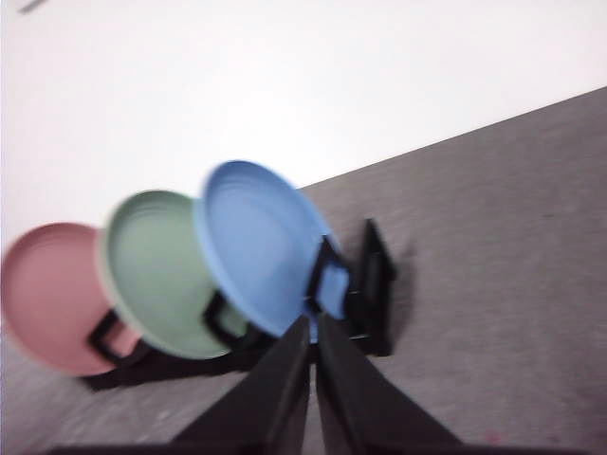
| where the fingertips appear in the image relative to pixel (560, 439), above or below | Above. |
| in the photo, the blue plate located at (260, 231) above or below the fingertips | Above. |
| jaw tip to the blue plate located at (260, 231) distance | 33.4 cm. |
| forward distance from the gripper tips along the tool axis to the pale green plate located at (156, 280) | 28.9 cm. |
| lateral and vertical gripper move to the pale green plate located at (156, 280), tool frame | 15.9 cm to the left; 14.0 cm down. |
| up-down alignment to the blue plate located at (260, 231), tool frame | 9.7 cm down. |
